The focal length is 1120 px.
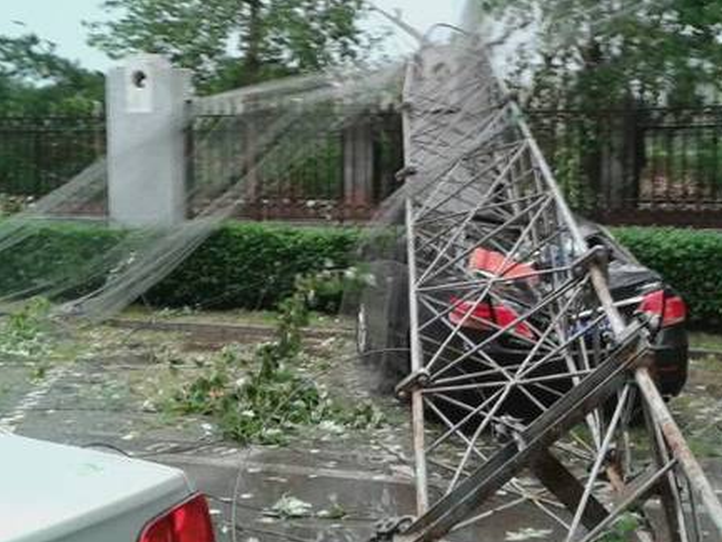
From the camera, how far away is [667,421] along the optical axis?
3.55 meters

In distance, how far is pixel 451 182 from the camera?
733cm

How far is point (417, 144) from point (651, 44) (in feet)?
23.6

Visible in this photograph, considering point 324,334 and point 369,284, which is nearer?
point 369,284

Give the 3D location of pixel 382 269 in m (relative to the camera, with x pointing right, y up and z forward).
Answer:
(0.15, 0.01, 7.48)

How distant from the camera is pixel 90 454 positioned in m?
3.31

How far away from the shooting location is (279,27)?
1603 cm

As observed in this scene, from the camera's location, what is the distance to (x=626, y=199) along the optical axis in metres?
12.8

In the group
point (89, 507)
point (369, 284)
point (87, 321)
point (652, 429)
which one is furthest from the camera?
point (87, 321)

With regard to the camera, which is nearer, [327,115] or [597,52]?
[327,115]

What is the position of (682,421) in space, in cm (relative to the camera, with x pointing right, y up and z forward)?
(228, -106, 776)

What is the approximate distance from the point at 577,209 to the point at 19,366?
6520mm

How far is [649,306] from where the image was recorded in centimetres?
706

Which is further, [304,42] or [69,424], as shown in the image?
[304,42]

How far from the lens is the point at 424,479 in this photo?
14.5 feet

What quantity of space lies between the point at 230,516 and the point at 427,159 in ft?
9.43

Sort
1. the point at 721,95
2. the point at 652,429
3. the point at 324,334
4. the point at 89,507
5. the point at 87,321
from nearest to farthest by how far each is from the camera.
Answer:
the point at 89,507 → the point at 652,429 → the point at 87,321 → the point at 324,334 → the point at 721,95

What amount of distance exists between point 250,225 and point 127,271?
4.39 metres

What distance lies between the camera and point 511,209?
6.95 metres

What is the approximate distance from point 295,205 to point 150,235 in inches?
198

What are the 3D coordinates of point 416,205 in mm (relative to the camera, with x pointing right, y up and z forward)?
(353, 415, 7122)

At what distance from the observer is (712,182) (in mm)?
12348

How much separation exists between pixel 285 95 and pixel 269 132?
0.39 m
